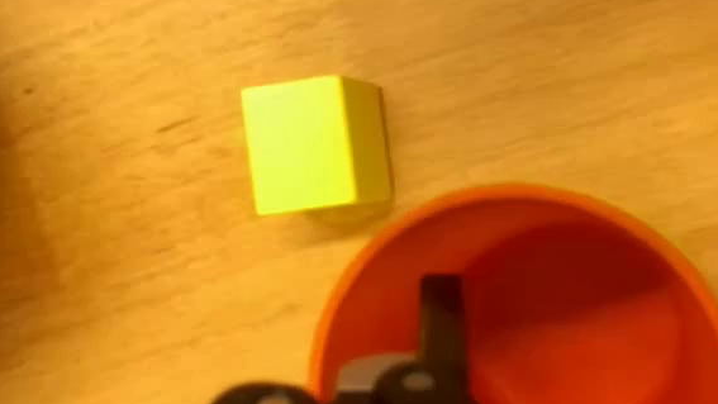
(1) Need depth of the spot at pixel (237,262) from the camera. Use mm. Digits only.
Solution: 283
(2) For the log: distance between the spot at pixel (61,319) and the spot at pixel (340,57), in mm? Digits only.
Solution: 119
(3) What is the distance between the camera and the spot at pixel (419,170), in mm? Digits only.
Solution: 271
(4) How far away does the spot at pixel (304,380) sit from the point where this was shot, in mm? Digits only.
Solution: 280
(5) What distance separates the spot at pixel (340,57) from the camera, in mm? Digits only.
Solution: 276
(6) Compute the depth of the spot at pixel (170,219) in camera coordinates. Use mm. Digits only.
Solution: 287
